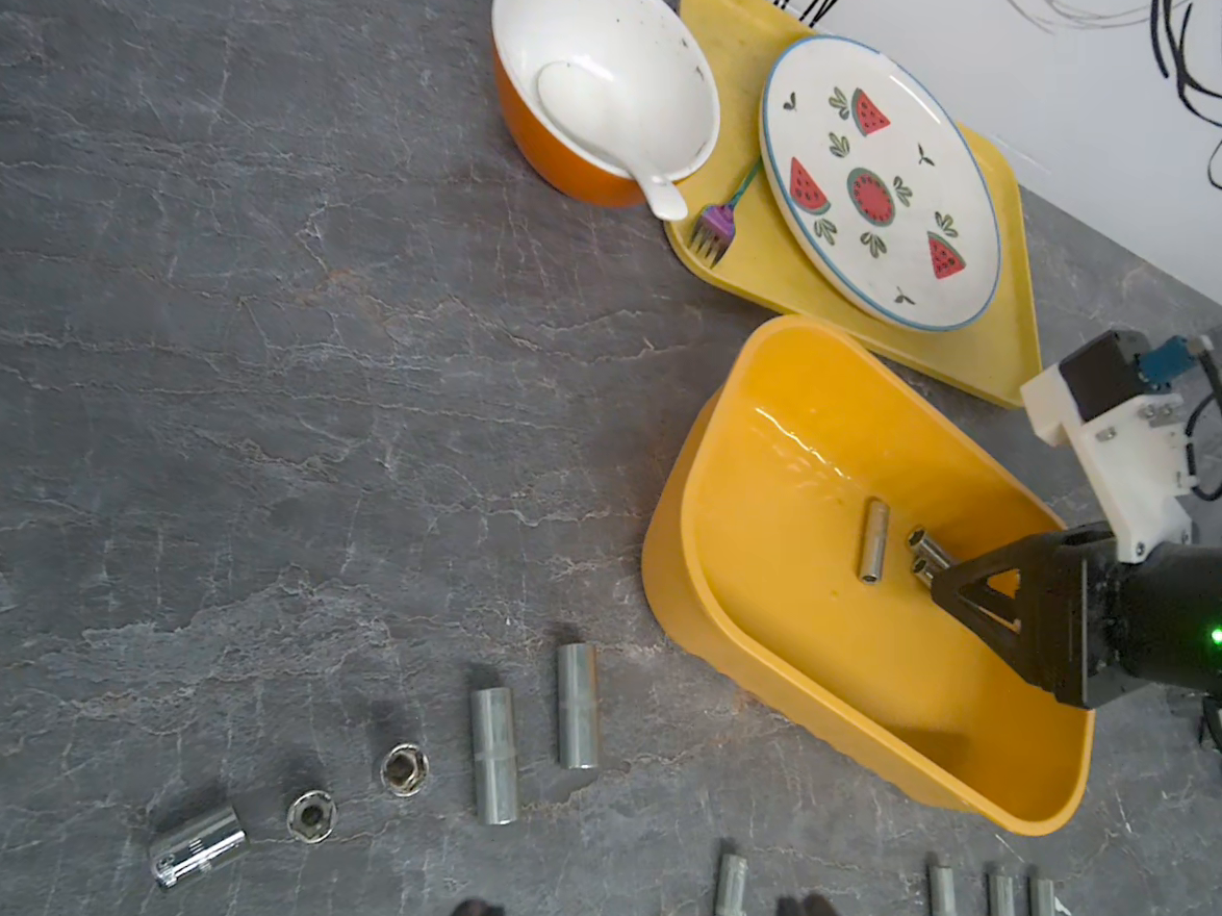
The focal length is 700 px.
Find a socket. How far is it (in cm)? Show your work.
Position in the image: (872, 539)
Edge pixels: (869, 584), (879, 498)
Apparent size = sqrt((879 - 869)**2 + (584 - 498)**2) = 87 px
Physical size ~ 4.8 cm
Depth = focal length * physical size / apparent size = 700 * 4.8 / 87 = 38.6 cm
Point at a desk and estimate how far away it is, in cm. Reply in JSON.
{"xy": [78, 384], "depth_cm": 25.1}
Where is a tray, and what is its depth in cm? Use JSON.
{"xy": [729, 27], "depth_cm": 45.6}
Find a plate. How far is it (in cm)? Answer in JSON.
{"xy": [881, 179], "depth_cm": 48.0}
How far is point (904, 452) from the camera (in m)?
0.38
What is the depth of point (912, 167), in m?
0.50
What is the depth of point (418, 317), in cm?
31.6
